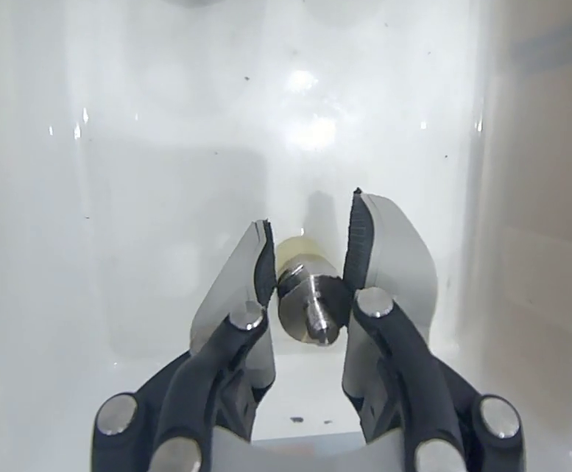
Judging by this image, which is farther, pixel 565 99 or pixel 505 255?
pixel 505 255

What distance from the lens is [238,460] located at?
0.06m

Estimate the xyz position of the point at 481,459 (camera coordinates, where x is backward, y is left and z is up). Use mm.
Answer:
(-62, -36, -42)

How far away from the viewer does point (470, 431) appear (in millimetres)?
67

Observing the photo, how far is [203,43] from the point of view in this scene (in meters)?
0.14

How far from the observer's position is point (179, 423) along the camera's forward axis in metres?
0.07

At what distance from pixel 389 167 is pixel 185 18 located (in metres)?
0.10

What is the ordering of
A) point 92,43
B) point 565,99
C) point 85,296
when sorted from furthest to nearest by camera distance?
point 85,296 > point 92,43 > point 565,99

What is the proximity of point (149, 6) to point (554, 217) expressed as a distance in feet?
0.56

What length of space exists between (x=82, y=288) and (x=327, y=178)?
0.12 meters

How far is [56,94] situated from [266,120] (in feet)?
0.27

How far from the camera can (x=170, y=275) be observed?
0.529 ft

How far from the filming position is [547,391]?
12.0cm

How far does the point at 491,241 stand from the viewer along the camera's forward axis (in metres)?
0.15

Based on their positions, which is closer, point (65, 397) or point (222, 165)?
point (222, 165)

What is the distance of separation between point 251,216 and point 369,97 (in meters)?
0.07

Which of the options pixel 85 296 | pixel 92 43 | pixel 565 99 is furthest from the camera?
pixel 85 296

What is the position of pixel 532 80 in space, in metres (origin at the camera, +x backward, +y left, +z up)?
(-0.120, -0.093, 0.059)

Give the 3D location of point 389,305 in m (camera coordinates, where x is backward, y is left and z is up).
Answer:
(-0.086, -0.025, -0.017)

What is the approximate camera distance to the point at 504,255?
145mm

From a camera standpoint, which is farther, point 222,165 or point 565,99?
point 222,165

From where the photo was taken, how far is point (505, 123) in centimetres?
13.7

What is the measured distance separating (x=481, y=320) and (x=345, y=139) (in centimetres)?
11.2
